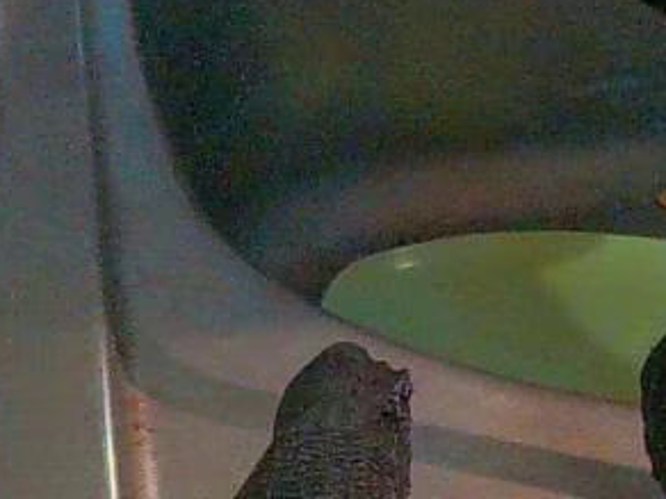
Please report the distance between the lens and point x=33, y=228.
6.8 in

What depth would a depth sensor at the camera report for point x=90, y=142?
7.9 in

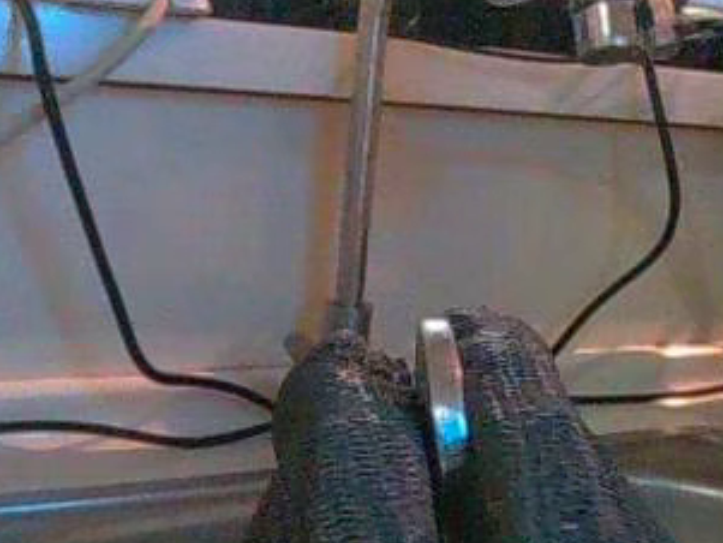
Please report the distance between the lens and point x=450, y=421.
3.2 in

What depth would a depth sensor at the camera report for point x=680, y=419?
26.0 in

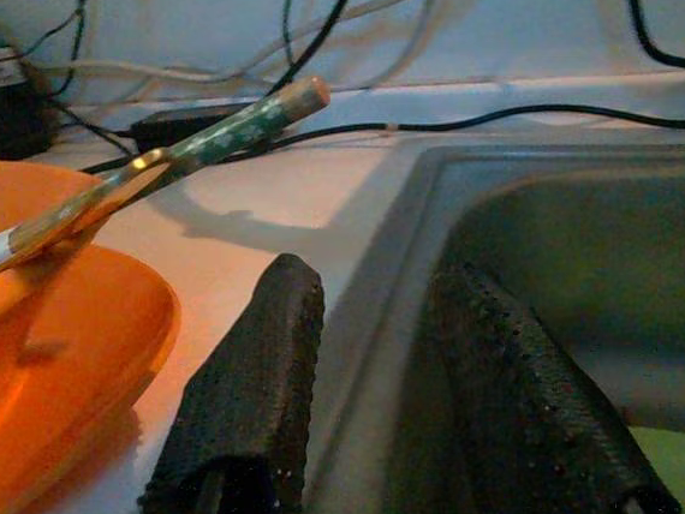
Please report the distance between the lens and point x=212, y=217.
12.2 in

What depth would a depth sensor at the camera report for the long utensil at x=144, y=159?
3.8 in

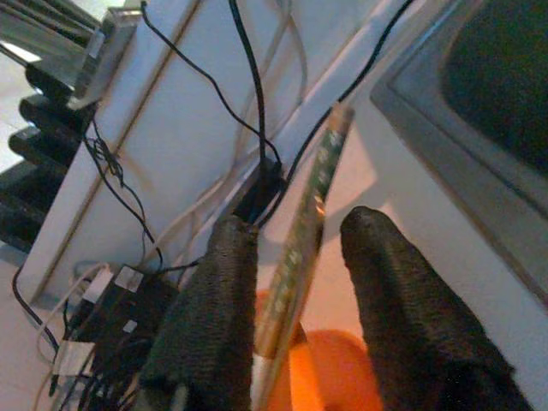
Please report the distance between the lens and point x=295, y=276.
4.2 in

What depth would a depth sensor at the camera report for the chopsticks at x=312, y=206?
4.3 in

